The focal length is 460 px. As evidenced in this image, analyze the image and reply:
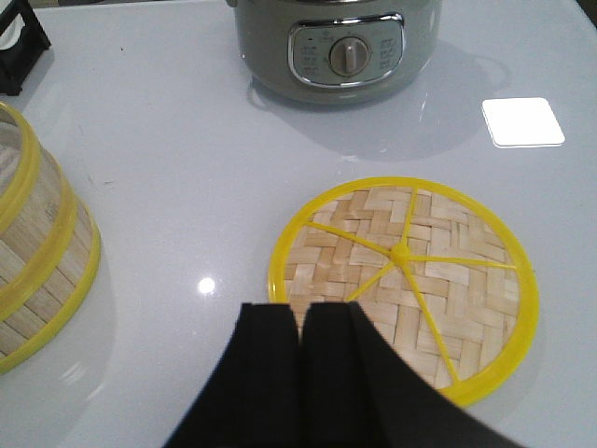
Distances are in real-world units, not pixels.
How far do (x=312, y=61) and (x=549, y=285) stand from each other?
0.309m

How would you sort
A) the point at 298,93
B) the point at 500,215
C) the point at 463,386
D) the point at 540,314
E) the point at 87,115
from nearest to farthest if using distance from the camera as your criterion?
the point at 463,386, the point at 540,314, the point at 500,215, the point at 298,93, the point at 87,115

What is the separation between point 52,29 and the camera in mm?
713

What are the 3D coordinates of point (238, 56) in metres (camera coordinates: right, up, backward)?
(-0.079, 0.217, -0.639)

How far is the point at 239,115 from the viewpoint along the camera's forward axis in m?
0.561

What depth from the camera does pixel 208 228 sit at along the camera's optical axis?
456mm

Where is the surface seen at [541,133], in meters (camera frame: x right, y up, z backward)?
(0.270, 0.087, -0.509)

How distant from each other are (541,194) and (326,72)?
0.816 ft

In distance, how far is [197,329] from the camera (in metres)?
0.389

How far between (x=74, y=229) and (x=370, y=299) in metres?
0.259

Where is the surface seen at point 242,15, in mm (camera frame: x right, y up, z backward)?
(-59, 218, -510)

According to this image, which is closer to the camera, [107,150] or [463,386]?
[463,386]

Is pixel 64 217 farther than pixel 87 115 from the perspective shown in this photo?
No

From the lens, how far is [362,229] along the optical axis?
402mm

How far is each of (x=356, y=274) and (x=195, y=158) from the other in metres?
0.246

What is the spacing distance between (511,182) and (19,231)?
0.443 metres

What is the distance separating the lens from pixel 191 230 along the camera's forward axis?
0.456 m

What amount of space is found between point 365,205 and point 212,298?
16.2 centimetres

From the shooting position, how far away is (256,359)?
91 millimetres

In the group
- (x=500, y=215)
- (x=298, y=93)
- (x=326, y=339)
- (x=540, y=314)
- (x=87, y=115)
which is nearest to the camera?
(x=326, y=339)

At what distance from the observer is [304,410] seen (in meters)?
0.083

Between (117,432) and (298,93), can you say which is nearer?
(117,432)

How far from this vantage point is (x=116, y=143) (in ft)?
1.779
